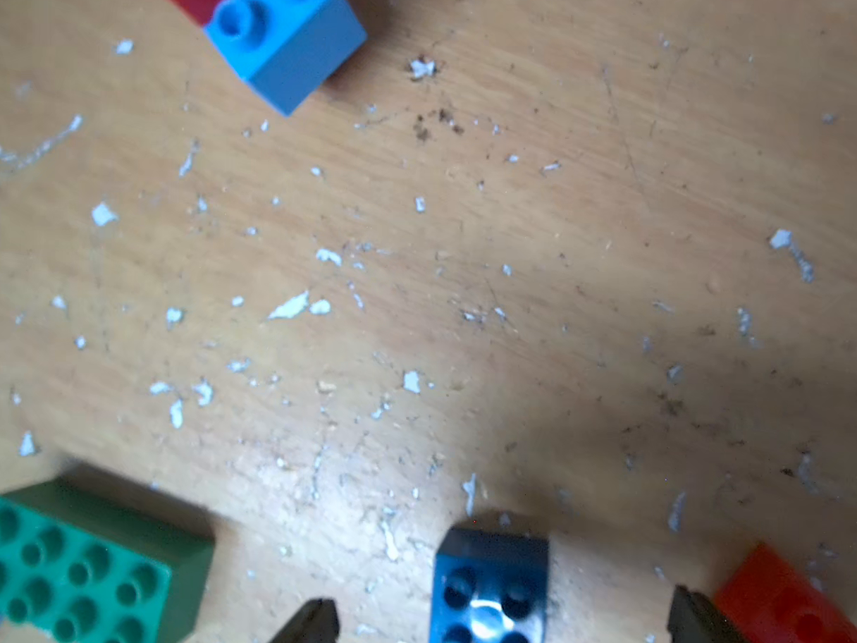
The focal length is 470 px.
Describe the move, relative to the hand, that would put the fingertips at the light-blue brick located at (283, 31). Answer in a sentence. You'd move 50 millimeters to the left, 101 millimeters up and 69 millimeters forward.
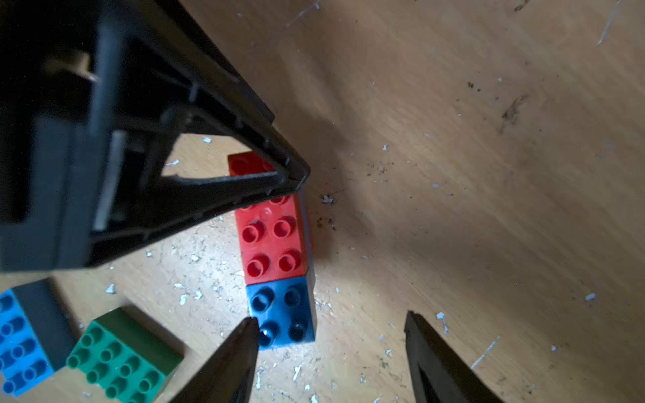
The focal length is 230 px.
Describe the move, relative to the hand, that would put the fingertips at the green brick located at (124, 360). Answer in a sentence. You'd move 139 millimeters to the left, 73 millimeters down and 29 millimeters forward.
